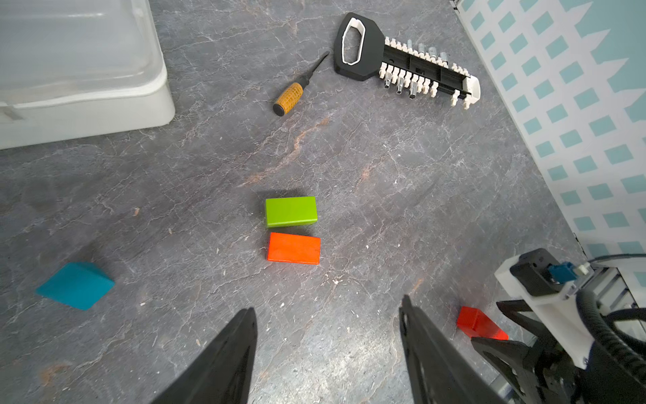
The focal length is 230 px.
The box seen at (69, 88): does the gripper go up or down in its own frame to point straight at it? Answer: The gripper should go up.
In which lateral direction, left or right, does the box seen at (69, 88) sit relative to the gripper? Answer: Left, I think.
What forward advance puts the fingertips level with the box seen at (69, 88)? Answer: Approximately 140 millimetres.
